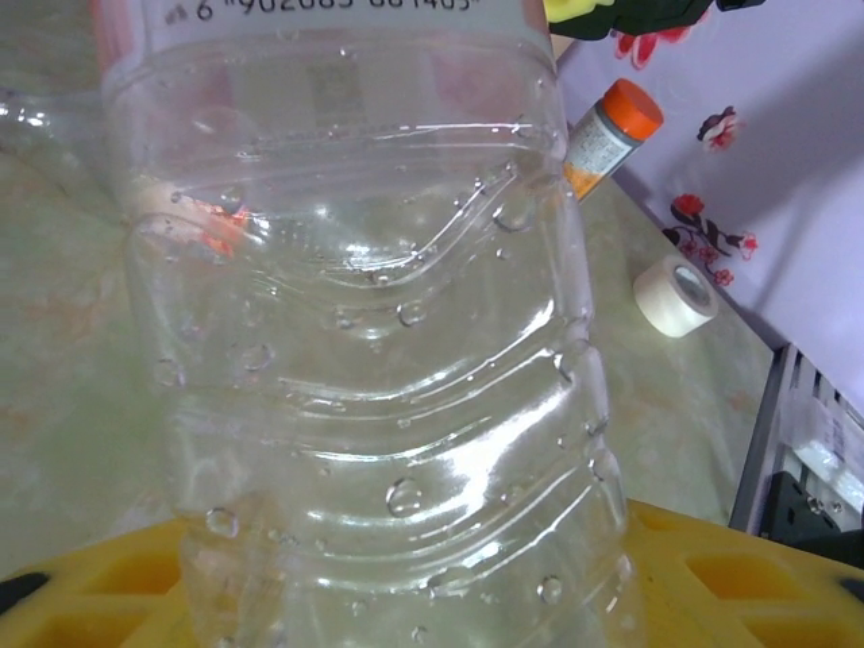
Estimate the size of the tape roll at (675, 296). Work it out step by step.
Real size ~ 6.6 cm
Edges: (653, 265), (696, 329)
Apparent size = sqrt((696 - 653)**2 + (329 - 265)**2) = 77 px
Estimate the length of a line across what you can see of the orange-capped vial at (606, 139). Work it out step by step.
Real size ~ 4.9 cm
Edges: (583, 116), (625, 158)
Apparent size = sqrt((625 - 583)**2 + (158 - 116)**2) = 59 px
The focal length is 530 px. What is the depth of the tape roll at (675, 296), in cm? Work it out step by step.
Distance from the camera = focal length * real size / apparent size = 530 * 6.6 / 77 = 45.4 cm
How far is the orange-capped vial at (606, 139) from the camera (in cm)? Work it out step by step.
Distance from the camera = focal length * real size / apparent size = 530 * 4.9 / 59 = 44.0 cm
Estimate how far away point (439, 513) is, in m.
0.074
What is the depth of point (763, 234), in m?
0.573
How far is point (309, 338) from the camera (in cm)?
7.8
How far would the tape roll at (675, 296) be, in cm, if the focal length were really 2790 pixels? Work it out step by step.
Distance from the camera = focal length * real size / apparent size = 2790 * 6.6 / 77 = 239.1 cm
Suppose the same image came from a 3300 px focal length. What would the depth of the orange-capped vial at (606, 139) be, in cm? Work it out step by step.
Distance from the camera = focal length * real size / apparent size = 3300 * 4.9 / 59 = 274.1 cm
